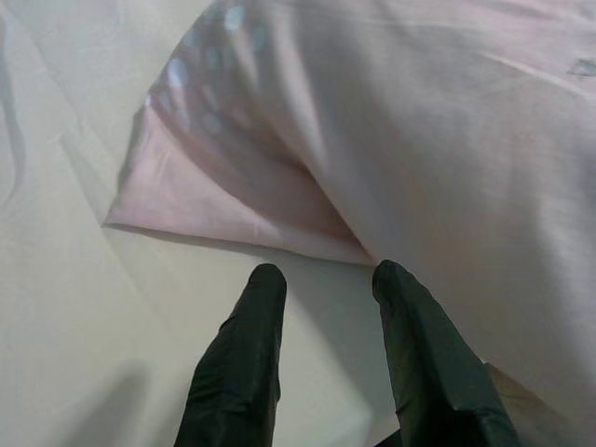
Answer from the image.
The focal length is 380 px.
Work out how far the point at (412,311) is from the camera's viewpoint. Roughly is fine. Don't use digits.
Eight centimetres
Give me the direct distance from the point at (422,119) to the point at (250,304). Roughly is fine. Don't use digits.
Twelve centimetres
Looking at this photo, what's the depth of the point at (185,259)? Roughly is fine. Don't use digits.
Twenty-two centimetres
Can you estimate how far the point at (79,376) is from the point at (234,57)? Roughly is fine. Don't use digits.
Seventeen centimetres
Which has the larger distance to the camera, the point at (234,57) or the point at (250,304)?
The point at (234,57)
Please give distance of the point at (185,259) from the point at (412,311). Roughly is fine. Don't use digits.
Seventeen centimetres
